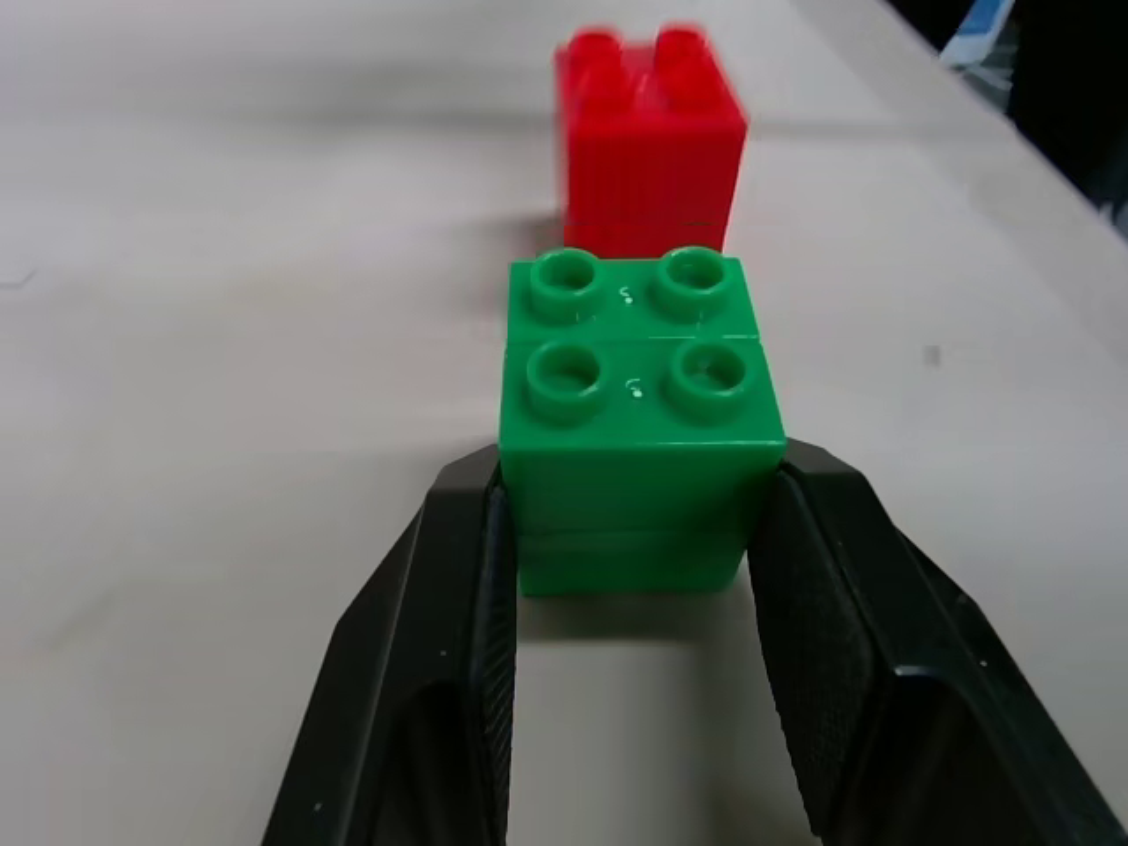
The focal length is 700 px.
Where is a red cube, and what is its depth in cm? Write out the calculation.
Position in the image: (653, 118)
Edges: (560, 145), (743, 137)
Span in pixels = sqrt((743 - 560)^2 + (145 - 137)^2) = 183 px
Actual span: about 3.0 cm
Distance from the camera = focal length * actual span / span in pixels = 700 * 3.0 / 183 = 11.5 cm
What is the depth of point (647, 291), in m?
0.099
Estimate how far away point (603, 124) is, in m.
0.114
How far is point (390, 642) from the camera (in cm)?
6.3
